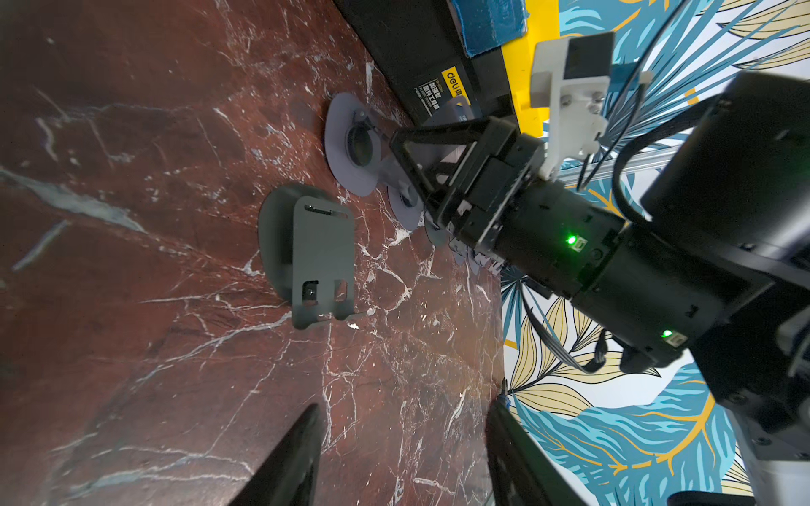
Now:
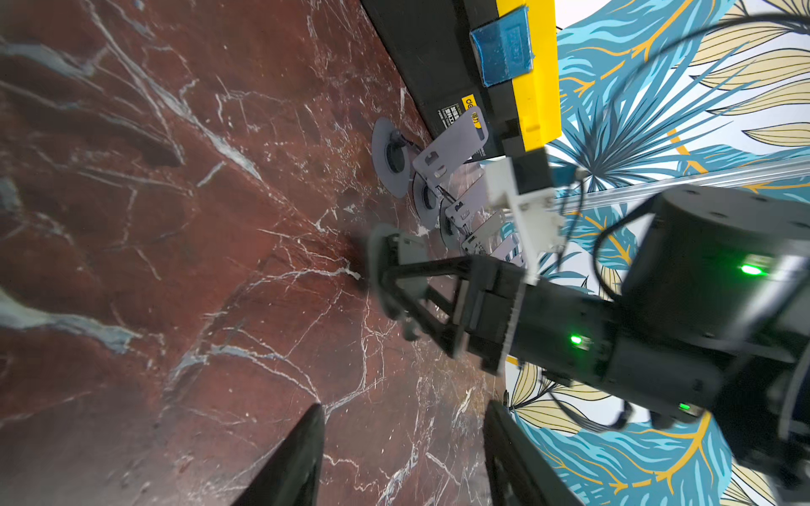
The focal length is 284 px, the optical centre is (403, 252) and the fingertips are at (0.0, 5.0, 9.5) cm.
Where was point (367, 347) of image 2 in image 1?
[331, 395]
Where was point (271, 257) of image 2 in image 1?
[171, 333]
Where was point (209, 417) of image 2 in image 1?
out of view
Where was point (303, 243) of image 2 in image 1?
[226, 298]
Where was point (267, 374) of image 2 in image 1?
[180, 485]
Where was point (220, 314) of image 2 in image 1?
[84, 440]
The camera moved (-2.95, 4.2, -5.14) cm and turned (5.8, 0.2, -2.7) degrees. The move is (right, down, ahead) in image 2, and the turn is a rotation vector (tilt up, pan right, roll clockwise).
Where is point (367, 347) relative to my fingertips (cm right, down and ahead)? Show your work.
Same point in image 1: (331, 395)
Lens distortion: small
With the camera's turn undone = (331, 395) rotated by (-5.8, -0.2, 2.7) degrees = (318, 429)
Parallax in y = 429 - 347 = 82 px
Pixels from centre = 429 - 252 = 177 px
Depth = (focal length * move down - pixels from centre * move ahead) / parallax = (284 * 4.2 - 177 * (-5.14)) / 82 = (1192.8 - (-909.78)) / 82 = 2102.58 / 82 = 25.6 cm
Right of the camera: about -3.3 cm
Down from the camera: about 8.1 cm
From the fingertips = (right, down, depth) - fingertips = (-3.3, 8.1, 25.6) - (0.0, 5.0, 9.5) = (-3.3, 3.1, 16.1) cm
Is that point where the fingertips would close? no
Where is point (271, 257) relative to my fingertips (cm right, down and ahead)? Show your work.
Same point in image 1: (171, 333)
Lens distortion: small
With the camera's turn undone = (171, 333) rotated by (-5.8, -0.2, 2.7) degrees = (157, 354)
Parallax in x = 157 - 271 = -114 px
Pixels from centre = 157 - 403 = -246 px
Depth = (focal length * move right - pixels from centre * move ahead) / parallax = (284 * (-2.95) - (-246) * (-5.14)) / (-114) = (-837.8 - 1264.44) / (-114) = -2102.24 / (-114) = 18.4 cm
Right of the camera = (x - centre x) * depth / focal length = (271 - 403) * 18.4 / 284 = -8.6 cm
Down from the camera = (y - centre y) * depth / focal length = (257 - 252) * 18.4 / 284 = 0.3 cm
From the fingertips = (right, down, depth) - fingertips = (-8.6, 0.3, 18.4) - (0.0, 5.0, 9.5) = (-8.6, -4.7, 8.9) cm
Is that point where the fingertips would close? no
